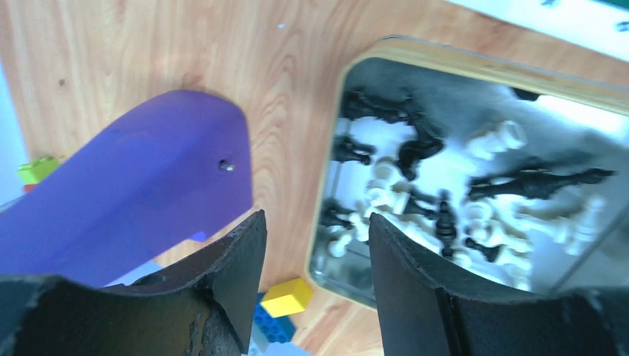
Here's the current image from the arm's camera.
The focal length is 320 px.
How wide is the yellow block where the fingers would close on it? (Unit: millimeters)
33

